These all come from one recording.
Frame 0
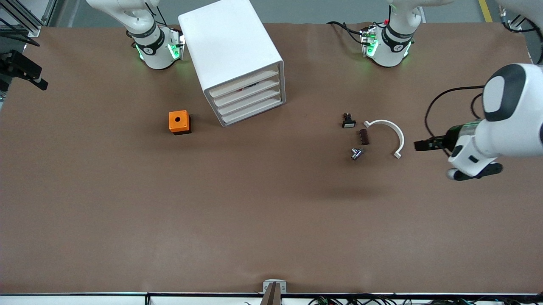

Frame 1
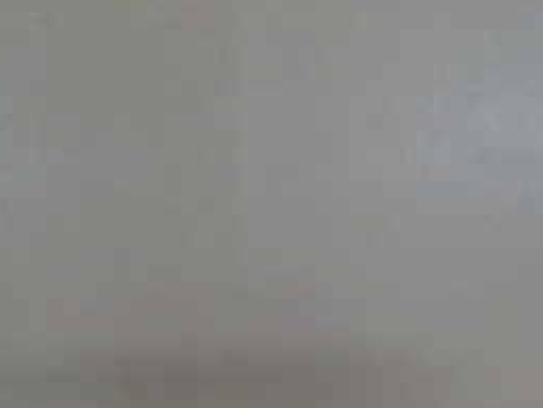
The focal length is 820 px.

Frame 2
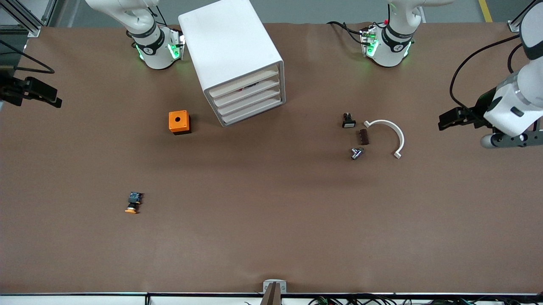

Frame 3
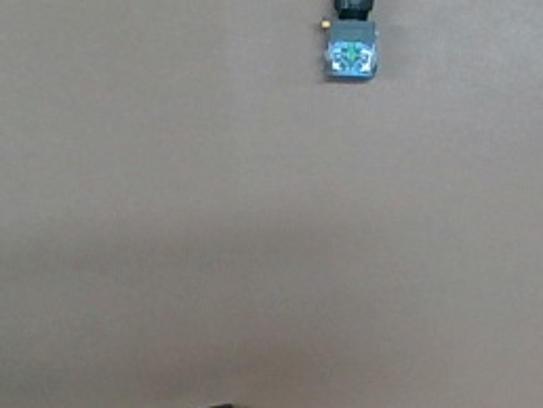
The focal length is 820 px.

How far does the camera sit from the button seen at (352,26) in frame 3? 59 cm.
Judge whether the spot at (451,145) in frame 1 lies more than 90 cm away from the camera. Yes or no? No.
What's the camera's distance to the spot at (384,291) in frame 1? 64 cm.
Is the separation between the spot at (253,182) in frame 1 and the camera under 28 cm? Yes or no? No.
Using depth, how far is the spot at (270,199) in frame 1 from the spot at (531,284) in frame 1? 22 cm.
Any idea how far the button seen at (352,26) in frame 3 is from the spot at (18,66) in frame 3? 25 cm.
